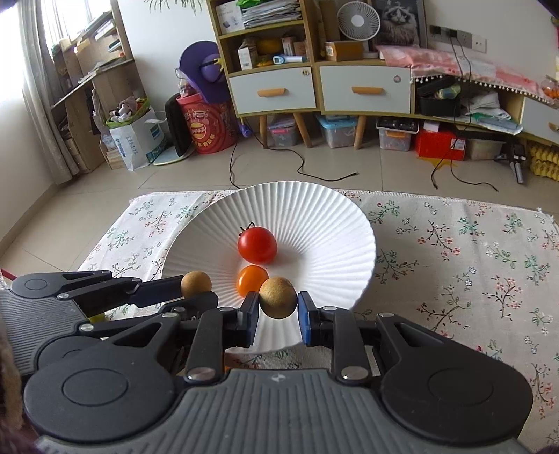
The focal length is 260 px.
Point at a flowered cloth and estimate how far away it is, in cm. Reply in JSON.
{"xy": [454, 251], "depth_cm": 24.7}
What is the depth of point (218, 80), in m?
1.060
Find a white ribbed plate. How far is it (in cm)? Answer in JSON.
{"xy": [335, 223], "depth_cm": 26.5}
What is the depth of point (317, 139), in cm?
118.0
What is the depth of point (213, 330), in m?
0.078
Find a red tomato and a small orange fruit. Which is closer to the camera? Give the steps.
Red tomato: at (257, 244), depth ≈ 26.2 cm
Small orange fruit: at (251, 278), depth ≈ 23.3 cm
Compare the depths: 23.3 < 26.2
Closer: small orange fruit
